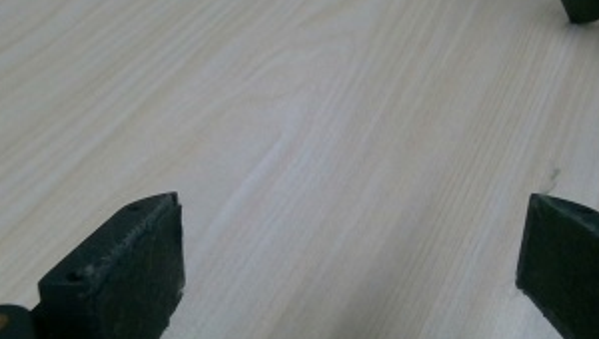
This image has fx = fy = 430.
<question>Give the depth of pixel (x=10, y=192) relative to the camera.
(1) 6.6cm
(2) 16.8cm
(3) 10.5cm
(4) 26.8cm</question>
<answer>(2) 16.8cm</answer>
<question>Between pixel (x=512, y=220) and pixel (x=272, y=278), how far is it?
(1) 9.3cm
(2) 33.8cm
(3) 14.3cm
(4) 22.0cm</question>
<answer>(1) 9.3cm</answer>
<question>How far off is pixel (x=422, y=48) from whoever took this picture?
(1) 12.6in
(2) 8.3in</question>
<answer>(2) 8.3in</answer>
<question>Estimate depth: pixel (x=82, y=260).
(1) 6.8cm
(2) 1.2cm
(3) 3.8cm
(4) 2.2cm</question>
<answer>(1) 6.8cm</answer>
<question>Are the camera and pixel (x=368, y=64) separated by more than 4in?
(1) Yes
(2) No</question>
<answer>(1) Yes</answer>
